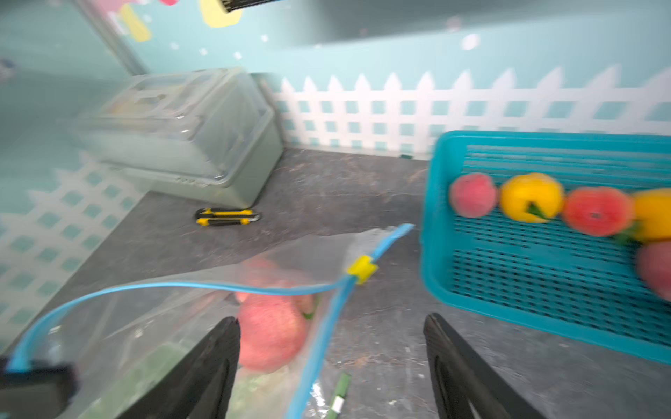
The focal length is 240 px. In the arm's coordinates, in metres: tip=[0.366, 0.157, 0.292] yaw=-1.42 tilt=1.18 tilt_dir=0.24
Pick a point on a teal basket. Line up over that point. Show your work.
Teal basket: at (548, 278)
Going straight down, the gripper lands at: (379, 394)
Gap right in the image ≈ 0.252 m
Gap up in the image ≈ 0.121 m
Image right, in the arm's axes = (cos(yaw), sin(yaw)) = (cos(-1.42), sin(-1.42)) = (0.150, -0.989)
Image up, in the arm's axes = (-sin(yaw), cos(yaw)) = (0.989, 0.150)
Move = gap right × image right + gap up × image up = 0.252 × (0.150, -0.989) + 0.121 × (0.989, 0.150) = (0.157, -0.231) m
Goal = tip + move = (0.366, 0.157) + (0.157, -0.231) = (0.523, -0.074) m
Length of the move = √(0.157² + (-0.231)²) = 0.279 m
Already lined up (within 0.02 m)? 0.279 ≥ 0.02, so no
